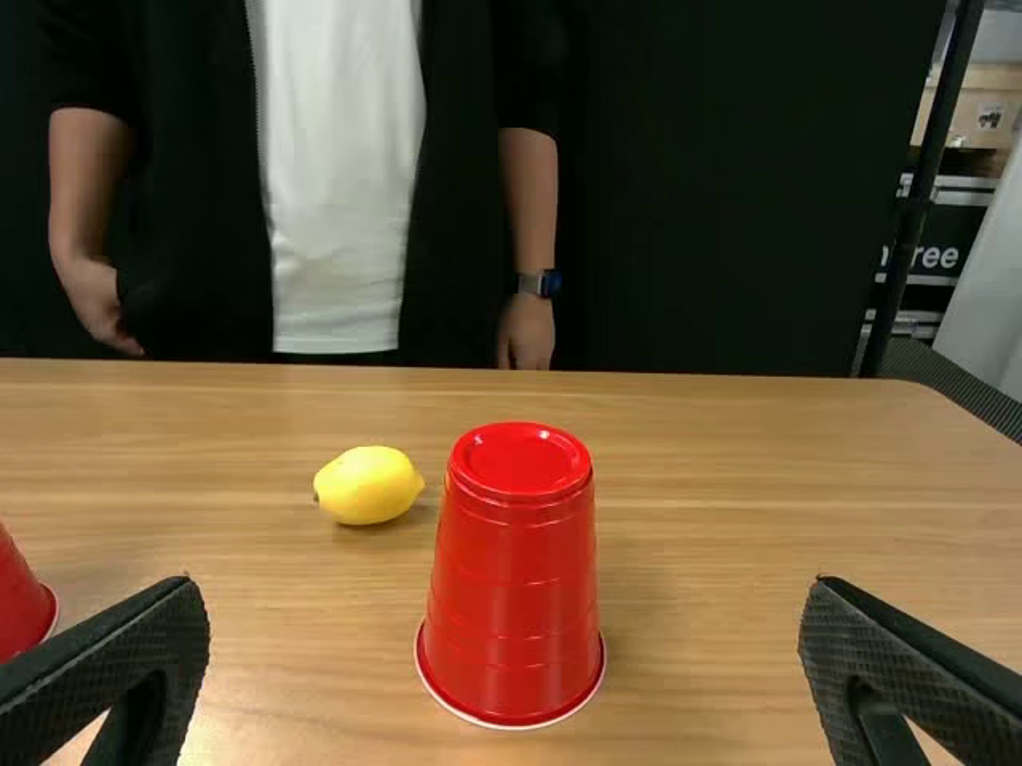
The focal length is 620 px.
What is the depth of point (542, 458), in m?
0.270
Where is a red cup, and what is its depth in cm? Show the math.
Pixel: (508, 645)
Opposite edges: (510, 423), (510, 728)
Size in the image = 728 − 423 = 305 px
Actual size ≈ 13.8 cm
Depth = focal length × actual size ÷ size in the image = 620 × 13.8 ÷ 305 = 28.1 cm
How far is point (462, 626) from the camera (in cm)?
26.2
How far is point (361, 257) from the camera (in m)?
0.664
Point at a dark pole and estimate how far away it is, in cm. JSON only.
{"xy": [896, 283], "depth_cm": 103.9}
